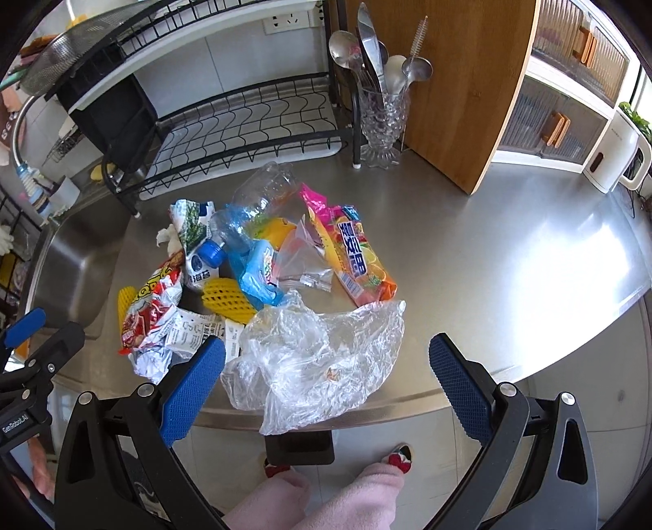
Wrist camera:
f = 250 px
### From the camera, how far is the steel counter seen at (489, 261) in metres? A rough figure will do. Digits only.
0.27

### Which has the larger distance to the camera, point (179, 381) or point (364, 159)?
point (364, 159)

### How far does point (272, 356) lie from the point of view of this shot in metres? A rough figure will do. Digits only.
0.18

